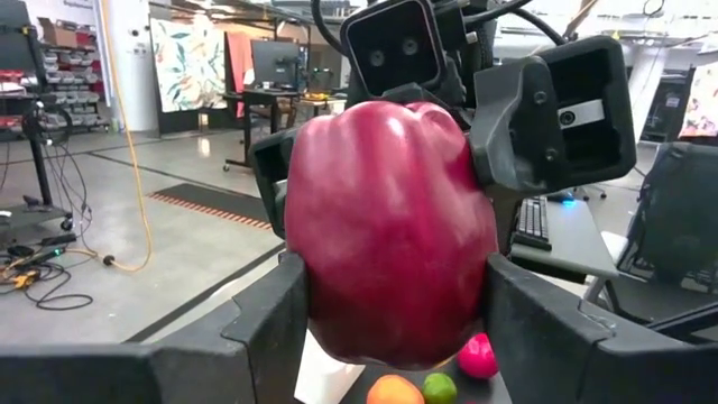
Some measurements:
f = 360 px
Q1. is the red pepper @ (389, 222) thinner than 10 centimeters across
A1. Yep

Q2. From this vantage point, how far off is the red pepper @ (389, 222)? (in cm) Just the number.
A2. 9.0

